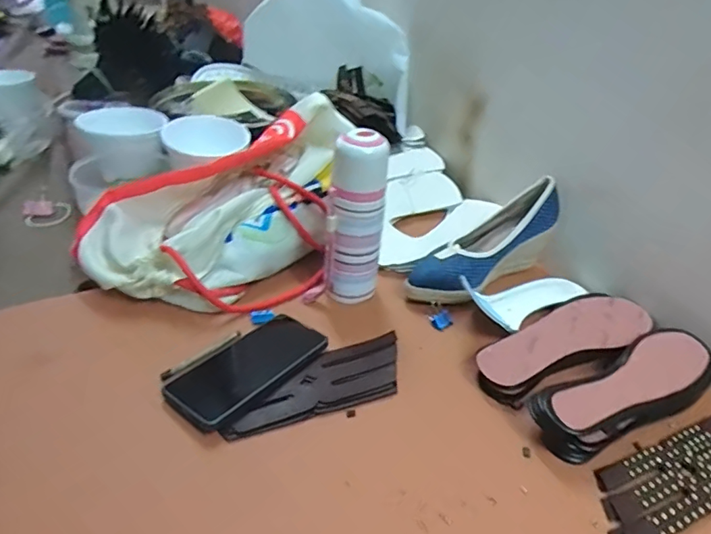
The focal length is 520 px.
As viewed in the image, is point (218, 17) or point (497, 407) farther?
point (218, 17)

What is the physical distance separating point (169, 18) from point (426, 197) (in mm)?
746

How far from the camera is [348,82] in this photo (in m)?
0.985

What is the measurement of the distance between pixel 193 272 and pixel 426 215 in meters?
0.378

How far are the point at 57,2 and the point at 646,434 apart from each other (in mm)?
1708

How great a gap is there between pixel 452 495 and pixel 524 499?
2.54 inches

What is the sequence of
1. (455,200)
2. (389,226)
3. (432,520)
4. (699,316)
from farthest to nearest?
(455,200)
(389,226)
(699,316)
(432,520)

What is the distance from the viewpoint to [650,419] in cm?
49.6

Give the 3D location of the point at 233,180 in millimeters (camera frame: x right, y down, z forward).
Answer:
(-166, -118, 720)

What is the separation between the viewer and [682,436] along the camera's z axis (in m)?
0.493

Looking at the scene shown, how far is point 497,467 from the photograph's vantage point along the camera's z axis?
468 mm

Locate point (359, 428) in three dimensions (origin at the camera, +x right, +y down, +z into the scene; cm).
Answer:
(0.4, 15.3, 49.2)

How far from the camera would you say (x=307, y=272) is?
0.670 metres

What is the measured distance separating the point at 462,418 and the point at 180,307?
340 millimetres

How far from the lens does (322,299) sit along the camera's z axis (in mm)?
633

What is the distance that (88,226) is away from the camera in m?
0.623

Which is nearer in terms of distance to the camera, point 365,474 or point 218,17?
point 365,474

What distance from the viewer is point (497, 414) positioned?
0.516m

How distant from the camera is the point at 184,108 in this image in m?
0.947

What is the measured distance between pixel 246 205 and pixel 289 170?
9.3 cm

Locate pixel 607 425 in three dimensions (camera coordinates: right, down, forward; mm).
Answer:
(236, 148, 470)

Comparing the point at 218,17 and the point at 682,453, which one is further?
the point at 218,17

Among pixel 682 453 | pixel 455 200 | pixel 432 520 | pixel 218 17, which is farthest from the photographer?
pixel 218 17
